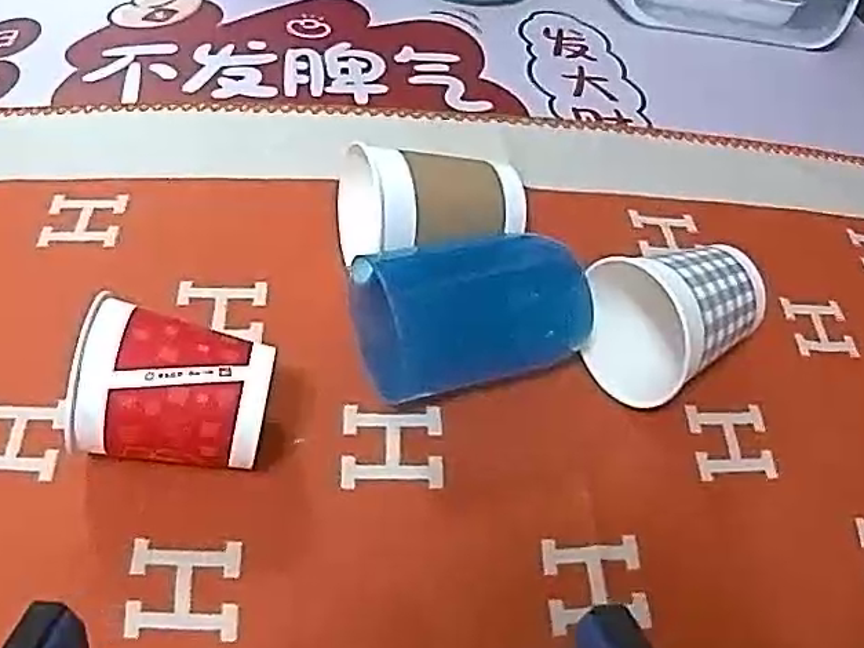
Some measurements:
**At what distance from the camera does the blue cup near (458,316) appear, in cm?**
36.9 centimeters

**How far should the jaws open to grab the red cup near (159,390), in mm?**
79 millimeters

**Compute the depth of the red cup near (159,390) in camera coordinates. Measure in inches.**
13.1 inches

